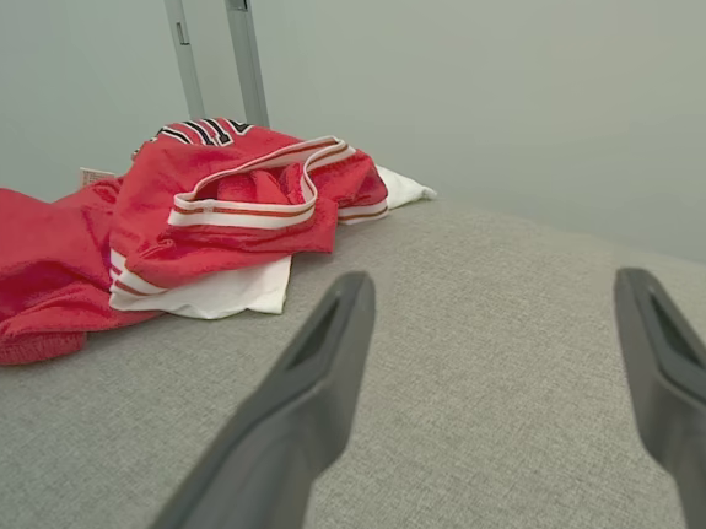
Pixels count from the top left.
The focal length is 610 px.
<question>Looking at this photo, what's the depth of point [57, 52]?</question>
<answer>From the lens, point [57, 52] is about 33.0 in away.</answer>
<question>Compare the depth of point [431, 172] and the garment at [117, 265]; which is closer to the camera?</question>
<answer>When point [431, 172] and the garment at [117, 265] are compared by distance to the camera, the closer is the garment at [117, 265].</answer>
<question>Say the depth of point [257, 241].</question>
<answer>Point [257, 241] lies at roughly 16.0 in from the camera.</answer>
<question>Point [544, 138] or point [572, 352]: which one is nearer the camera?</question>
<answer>Looking at point [544, 138] and point [572, 352], what sits nearer the lens is point [572, 352].</answer>
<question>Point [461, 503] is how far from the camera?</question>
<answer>The distance between the lens and point [461, 503] is 9.9 in.</answer>
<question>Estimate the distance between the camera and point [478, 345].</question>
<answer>From the look of it, point [478, 345] is 13.3 in from the camera.</answer>
